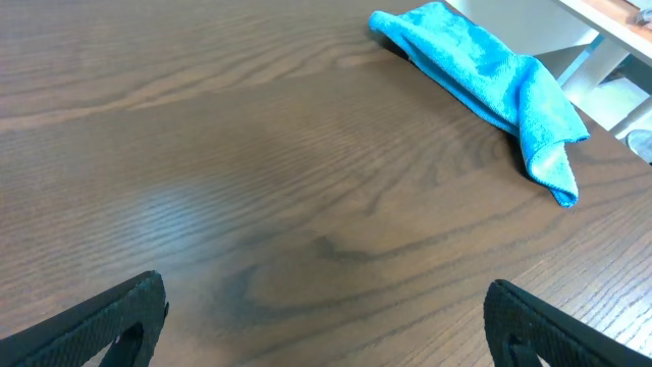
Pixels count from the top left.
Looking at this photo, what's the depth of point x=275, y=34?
403 mm.
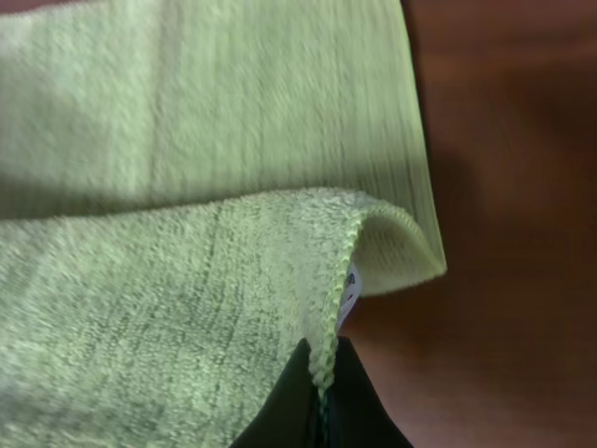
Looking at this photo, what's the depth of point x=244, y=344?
155 mm.
